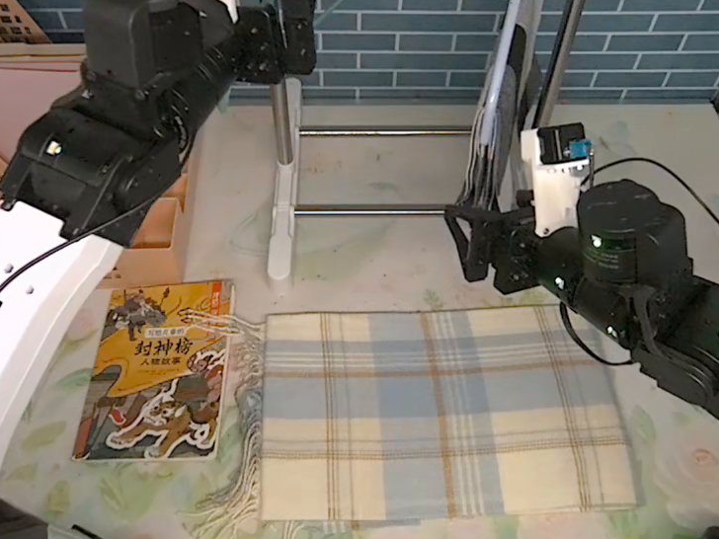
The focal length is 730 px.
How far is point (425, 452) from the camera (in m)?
0.849
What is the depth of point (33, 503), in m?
0.836
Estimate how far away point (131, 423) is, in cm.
88.0
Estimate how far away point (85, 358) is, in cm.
94.5
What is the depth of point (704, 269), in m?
1.044
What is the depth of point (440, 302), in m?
0.997
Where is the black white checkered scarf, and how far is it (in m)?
(512, 58), 0.768 m
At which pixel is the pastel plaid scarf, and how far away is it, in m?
(345, 414), 0.882 m
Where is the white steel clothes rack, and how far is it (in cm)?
(285, 205), 105.5 cm
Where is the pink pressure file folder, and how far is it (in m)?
(8, 98), 0.878 m
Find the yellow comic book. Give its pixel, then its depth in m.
(157, 392), 0.900 m
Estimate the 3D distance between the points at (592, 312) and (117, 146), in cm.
37.0
